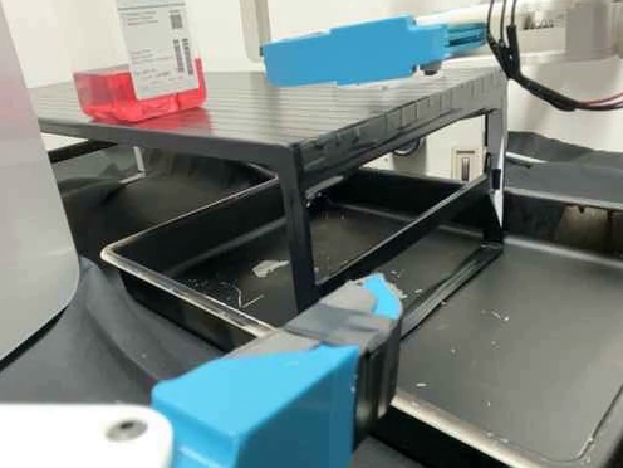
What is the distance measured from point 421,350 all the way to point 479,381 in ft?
0.14

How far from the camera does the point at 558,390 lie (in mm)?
313

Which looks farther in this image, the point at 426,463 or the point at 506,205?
the point at 506,205

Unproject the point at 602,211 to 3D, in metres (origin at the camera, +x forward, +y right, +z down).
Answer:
(0.427, 0.215, -0.016)

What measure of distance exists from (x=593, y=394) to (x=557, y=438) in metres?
0.04

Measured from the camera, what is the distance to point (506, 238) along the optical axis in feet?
1.59

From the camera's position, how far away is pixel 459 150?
620mm

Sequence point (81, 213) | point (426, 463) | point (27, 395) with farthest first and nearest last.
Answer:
point (81, 213), point (27, 395), point (426, 463)

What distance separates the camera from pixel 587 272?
0.42 metres

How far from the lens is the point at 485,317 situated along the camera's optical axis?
0.38 m

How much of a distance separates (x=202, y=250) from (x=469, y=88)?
273 mm

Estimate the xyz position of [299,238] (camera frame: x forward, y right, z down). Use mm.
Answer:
(287, -6, 2)

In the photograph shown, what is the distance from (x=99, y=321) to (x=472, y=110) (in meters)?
0.31

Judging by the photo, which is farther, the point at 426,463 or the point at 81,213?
the point at 81,213

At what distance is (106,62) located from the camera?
371mm

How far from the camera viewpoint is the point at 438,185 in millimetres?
525

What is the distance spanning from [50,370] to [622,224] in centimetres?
41.4

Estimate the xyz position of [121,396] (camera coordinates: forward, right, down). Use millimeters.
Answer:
(345, -117, 100)

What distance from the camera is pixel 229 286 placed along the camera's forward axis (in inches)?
18.40

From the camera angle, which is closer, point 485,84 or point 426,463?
point 426,463

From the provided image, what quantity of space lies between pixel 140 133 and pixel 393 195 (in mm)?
281

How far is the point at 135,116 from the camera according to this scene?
0.38 m

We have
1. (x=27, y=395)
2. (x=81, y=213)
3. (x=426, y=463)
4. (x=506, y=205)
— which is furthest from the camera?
(x=81, y=213)
